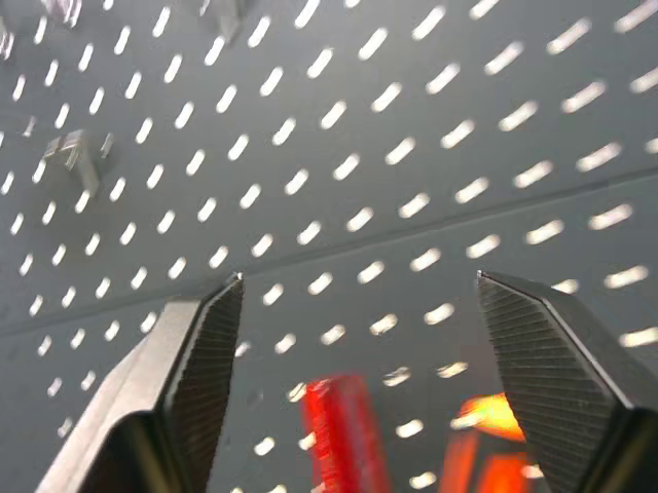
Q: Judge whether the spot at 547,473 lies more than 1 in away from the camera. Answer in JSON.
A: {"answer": true}
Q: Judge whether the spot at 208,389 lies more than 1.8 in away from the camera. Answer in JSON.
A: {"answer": true}
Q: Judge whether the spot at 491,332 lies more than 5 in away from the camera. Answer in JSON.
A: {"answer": false}
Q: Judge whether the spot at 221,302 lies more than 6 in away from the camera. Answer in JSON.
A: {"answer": false}
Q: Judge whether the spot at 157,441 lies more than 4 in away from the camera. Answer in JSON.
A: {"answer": false}
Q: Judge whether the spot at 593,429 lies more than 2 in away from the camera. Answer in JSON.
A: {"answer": true}
